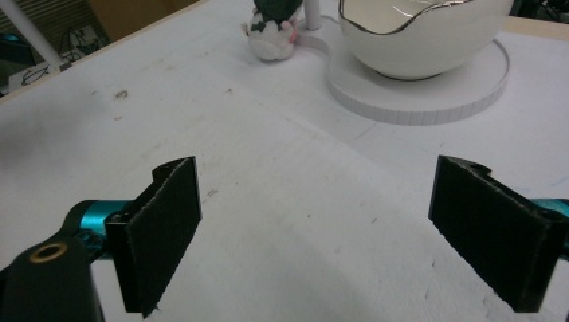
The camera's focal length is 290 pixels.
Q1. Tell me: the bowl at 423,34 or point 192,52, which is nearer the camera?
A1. The nearer one is the bowl at 423,34.

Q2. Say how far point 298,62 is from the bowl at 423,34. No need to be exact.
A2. Roughly 17 cm in a straight line.

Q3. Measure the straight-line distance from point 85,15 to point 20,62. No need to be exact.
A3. About 231 cm apart.

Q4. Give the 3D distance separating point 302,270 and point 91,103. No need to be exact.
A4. My estimate is 36 cm.

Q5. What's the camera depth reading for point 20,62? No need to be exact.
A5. Depth: 31 cm.

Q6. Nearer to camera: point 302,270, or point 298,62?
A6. The closer one is point 302,270.

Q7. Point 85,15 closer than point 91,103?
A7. No

